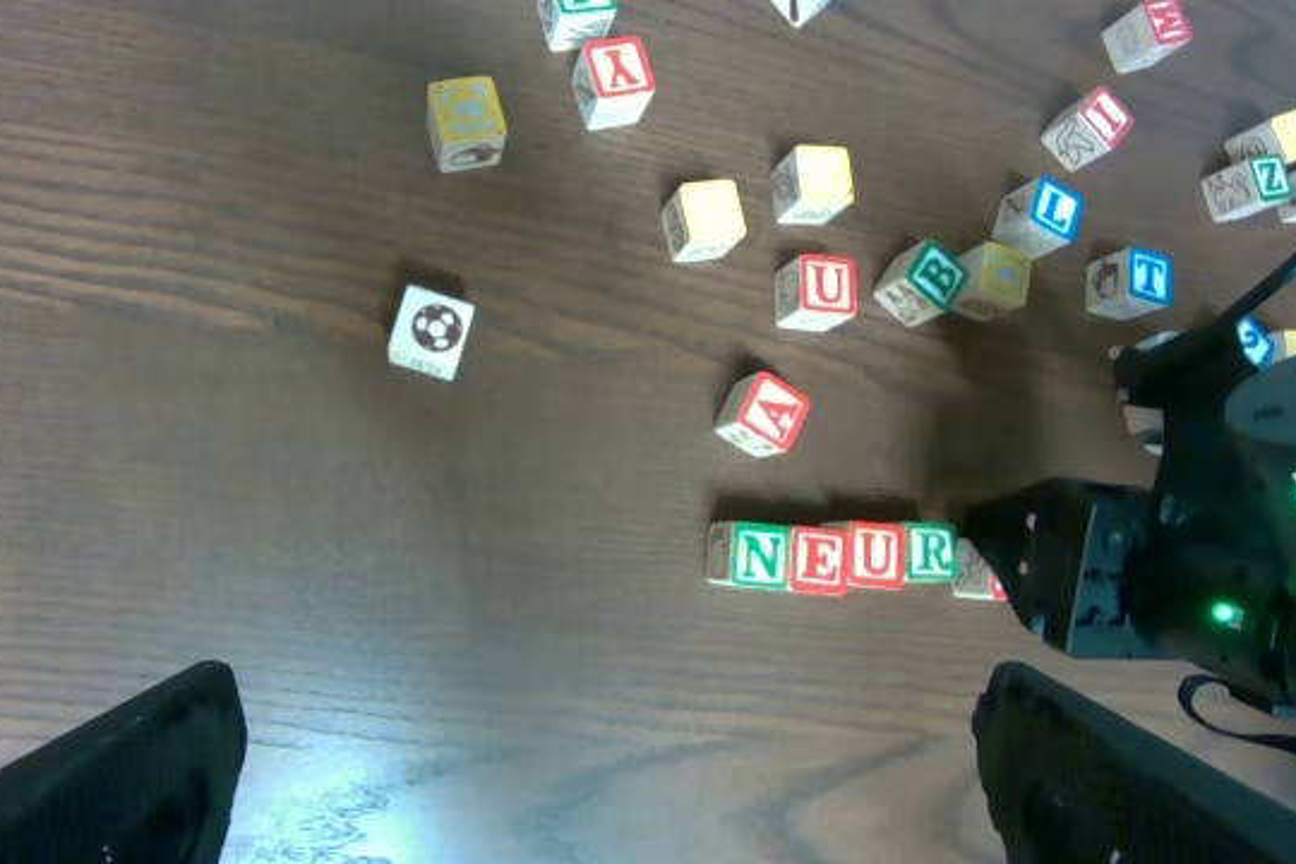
A gripper closing on the yellow-faced cube at pixel (702, 214) needs an opening of about 36 mm.
The breadth of the patterned cube at pixel (819, 277) is about 39 mm.
Seen from the camera, the yellow-faced cube at pixel (702, 214) lies at a depth of 375 mm.
Looking through the camera, the patterned cube at pixel (819, 277) is about 388 mm away.
